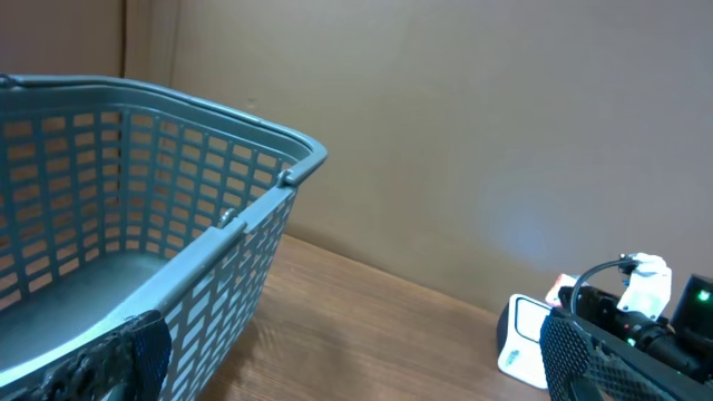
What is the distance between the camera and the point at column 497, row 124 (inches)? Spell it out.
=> Twenty-five inches
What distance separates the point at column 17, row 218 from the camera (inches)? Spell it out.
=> Fifteen inches
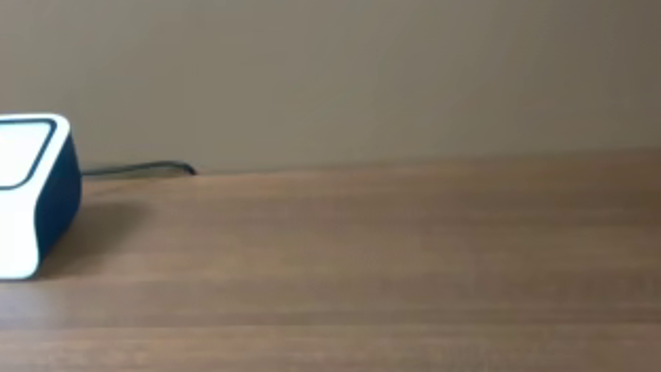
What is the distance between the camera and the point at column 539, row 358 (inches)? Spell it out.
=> Fifteen inches
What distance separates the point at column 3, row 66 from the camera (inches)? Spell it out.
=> Twenty-four inches
